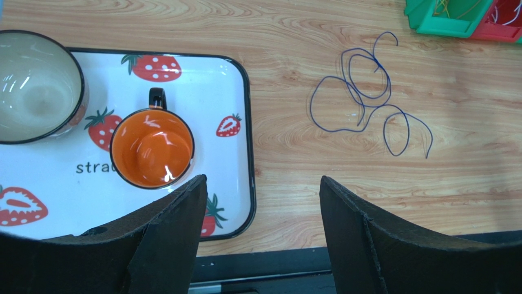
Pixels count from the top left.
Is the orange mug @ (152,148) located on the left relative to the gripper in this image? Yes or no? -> Yes
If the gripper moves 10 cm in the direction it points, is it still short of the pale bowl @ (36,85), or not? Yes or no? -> Yes
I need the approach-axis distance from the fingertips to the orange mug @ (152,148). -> About 14.9 cm
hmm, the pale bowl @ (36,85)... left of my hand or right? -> Left
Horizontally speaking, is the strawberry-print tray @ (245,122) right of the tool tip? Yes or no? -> No
